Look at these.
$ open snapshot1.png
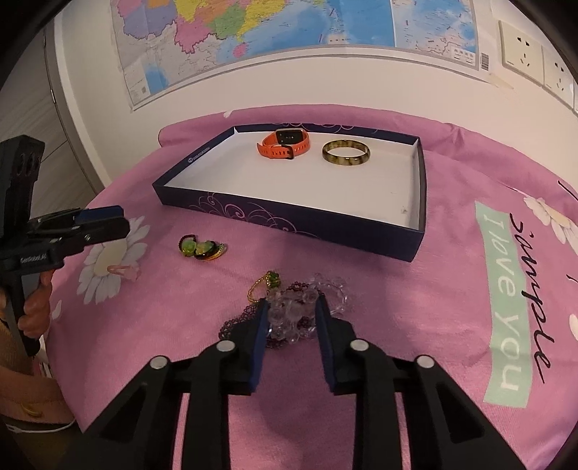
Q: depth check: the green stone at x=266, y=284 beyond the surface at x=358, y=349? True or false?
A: true
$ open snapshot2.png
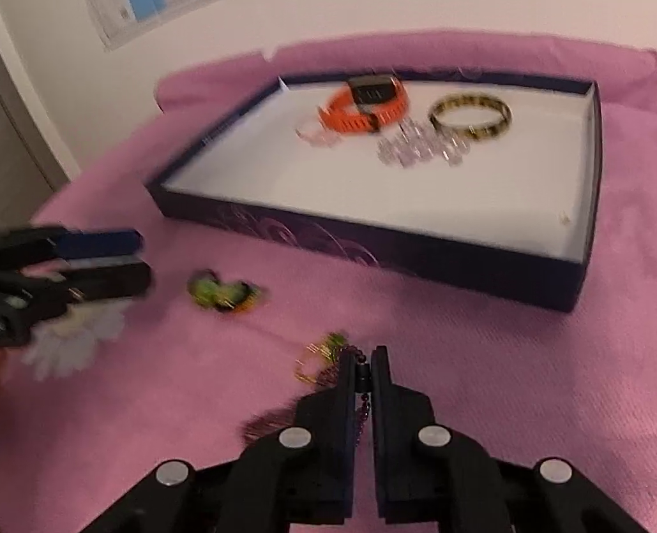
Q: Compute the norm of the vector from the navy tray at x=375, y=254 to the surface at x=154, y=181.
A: 0.201 metres
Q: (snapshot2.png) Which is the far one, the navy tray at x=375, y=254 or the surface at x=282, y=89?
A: the surface at x=282, y=89
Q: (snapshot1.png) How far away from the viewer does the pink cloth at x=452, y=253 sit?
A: 0.145 metres
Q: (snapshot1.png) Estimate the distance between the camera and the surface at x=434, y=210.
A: 0.179 metres
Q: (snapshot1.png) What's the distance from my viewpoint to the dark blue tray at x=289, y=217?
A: 0.170 metres
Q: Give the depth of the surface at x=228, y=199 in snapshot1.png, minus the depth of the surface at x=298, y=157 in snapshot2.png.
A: -0.106 metres
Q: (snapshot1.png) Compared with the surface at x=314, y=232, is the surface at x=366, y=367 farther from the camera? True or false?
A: false
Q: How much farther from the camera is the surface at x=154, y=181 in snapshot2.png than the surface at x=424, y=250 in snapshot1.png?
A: 0.135 metres
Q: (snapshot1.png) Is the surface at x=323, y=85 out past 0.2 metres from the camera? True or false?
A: true
